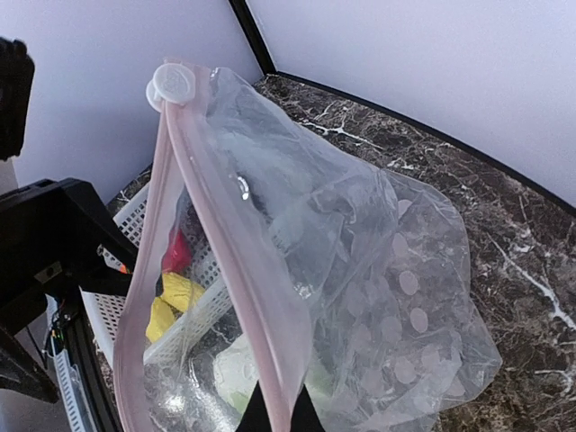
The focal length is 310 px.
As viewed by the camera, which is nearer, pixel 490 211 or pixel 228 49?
pixel 490 211

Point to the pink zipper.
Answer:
[225,242]

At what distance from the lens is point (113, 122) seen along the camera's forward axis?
2.178 feet

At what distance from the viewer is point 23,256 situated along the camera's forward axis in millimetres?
124

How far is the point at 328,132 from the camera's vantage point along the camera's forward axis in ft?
1.85

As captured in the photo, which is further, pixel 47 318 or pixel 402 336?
pixel 47 318

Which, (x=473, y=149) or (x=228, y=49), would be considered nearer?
(x=473, y=149)

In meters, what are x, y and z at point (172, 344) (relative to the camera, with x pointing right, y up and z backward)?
(-0.126, -0.150, -0.327)

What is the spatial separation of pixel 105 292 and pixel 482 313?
377mm

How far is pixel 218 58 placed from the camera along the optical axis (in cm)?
74.7

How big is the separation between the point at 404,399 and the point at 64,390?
22.88 inches

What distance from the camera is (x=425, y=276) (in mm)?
350

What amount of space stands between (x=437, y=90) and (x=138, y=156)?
27.84 inches

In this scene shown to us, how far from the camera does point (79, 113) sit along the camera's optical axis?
0.60m

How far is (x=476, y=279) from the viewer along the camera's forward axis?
325 millimetres

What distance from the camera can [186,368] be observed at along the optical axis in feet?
1.07

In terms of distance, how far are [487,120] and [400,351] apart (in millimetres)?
362

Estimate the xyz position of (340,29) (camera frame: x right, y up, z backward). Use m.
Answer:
(0.117, 0.358, -0.508)
